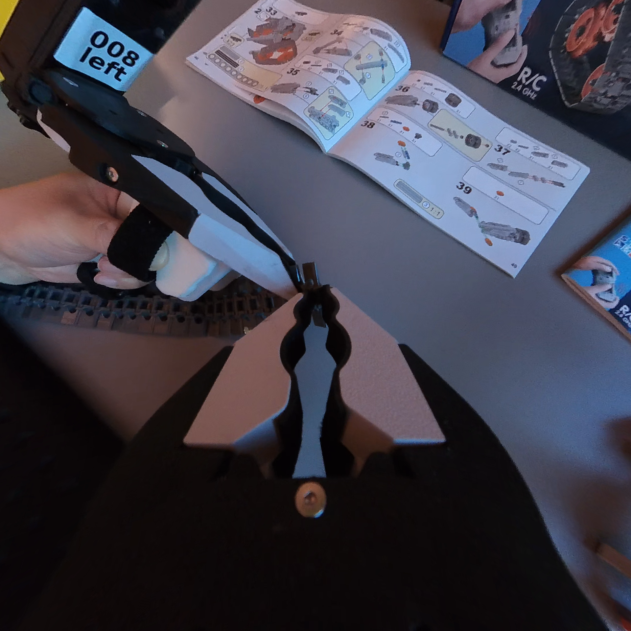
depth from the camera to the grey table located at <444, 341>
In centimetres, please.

19.0 cm

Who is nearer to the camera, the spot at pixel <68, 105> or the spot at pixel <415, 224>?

The spot at pixel <68, 105>

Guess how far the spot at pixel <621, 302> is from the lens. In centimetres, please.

18.9 cm

